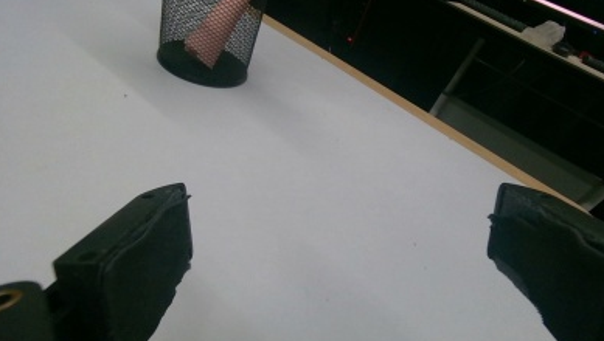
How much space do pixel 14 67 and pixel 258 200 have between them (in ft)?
0.616

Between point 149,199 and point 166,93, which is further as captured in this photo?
point 166,93

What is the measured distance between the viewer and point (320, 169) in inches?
10.30

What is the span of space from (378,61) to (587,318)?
184.2 centimetres

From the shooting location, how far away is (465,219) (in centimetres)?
27.8

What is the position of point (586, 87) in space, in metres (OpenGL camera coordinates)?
(0.775, 0.227, -0.895)

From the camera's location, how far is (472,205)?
300mm

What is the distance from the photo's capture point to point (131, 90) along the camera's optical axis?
0.841ft

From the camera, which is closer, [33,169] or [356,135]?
[33,169]

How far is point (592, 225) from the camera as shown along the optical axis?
0.065 metres

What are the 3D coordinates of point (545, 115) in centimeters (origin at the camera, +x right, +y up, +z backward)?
(107.3, 24.3, -144.8)

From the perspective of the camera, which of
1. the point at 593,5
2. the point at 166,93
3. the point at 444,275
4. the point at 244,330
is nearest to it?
the point at 244,330

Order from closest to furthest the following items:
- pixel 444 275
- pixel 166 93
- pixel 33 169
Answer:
pixel 33 169 < pixel 444 275 < pixel 166 93

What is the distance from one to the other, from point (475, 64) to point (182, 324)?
1.696 metres

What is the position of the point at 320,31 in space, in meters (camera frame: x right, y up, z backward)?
(0.093, 0.685, -1.668)

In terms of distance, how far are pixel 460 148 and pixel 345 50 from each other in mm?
1670

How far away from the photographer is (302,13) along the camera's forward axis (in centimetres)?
159.0

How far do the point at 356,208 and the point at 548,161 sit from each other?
5.407 ft

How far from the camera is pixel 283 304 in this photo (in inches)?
6.51

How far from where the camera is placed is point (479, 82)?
1.532 meters

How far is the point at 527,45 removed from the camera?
0.916 m

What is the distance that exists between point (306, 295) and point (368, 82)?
410mm

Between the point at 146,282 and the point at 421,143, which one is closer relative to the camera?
the point at 146,282
